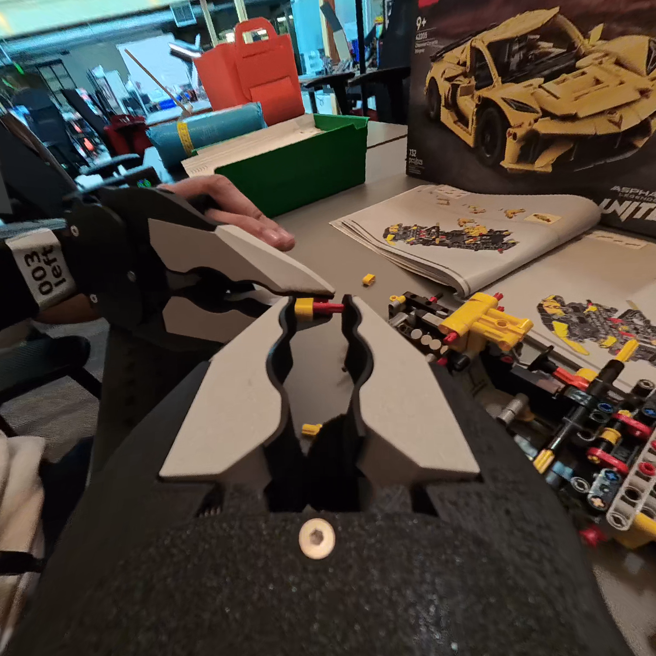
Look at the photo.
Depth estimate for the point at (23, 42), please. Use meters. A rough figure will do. Maybe 4.19 m.
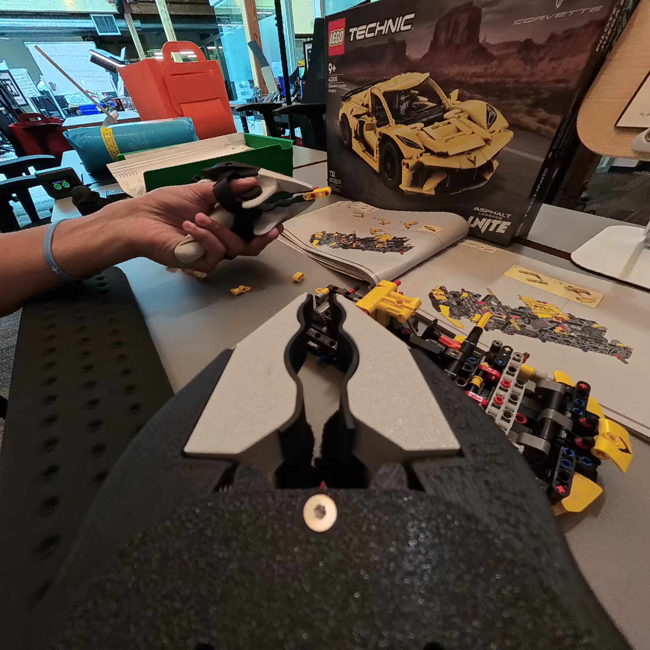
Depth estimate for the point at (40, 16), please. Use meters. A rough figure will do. Maybe 4.13 m.
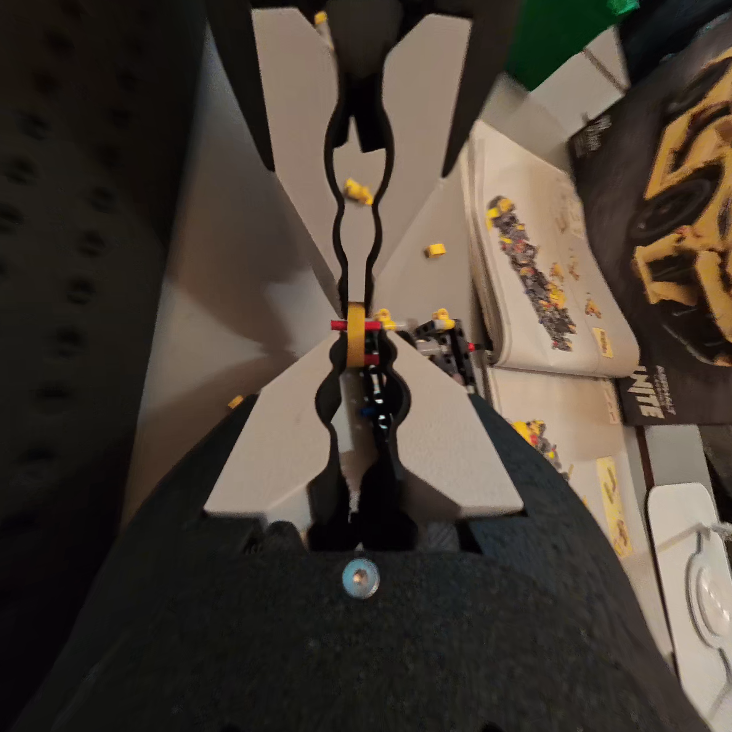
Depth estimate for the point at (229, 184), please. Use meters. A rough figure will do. Maybe 0.18 m.
